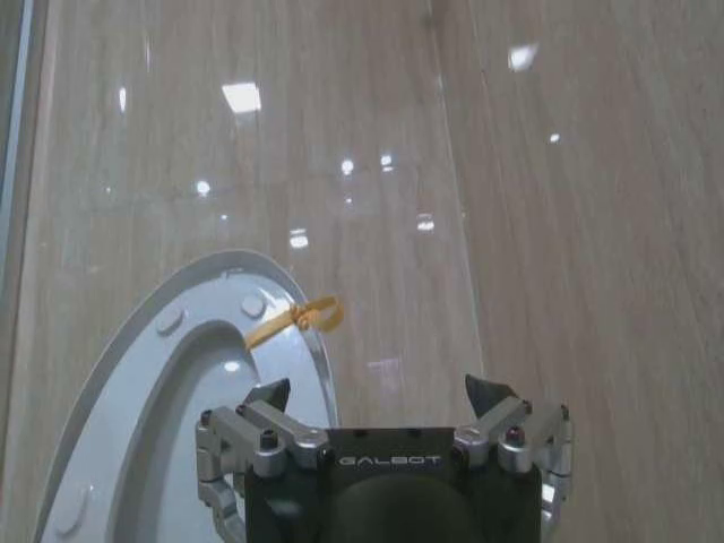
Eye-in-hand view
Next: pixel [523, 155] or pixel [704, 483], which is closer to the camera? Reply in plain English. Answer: Between pixel [523, 155] and pixel [704, 483], the one that comes first in depth is pixel [704, 483].
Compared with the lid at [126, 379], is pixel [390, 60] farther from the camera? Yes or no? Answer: Yes.
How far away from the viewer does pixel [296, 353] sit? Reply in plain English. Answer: The image puts pixel [296, 353] at a depth of 496 mm.
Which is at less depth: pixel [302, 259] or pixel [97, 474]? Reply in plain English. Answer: Depth-wise, of pixel [302, 259] and pixel [97, 474], the nearer is pixel [97, 474].
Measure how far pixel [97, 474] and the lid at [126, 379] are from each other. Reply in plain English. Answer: Straight-line distance, pixel [97, 474] to the lid at [126, 379]: 97 mm.
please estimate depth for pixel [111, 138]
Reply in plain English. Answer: Measured from the camera, pixel [111, 138] is 912 mm away.
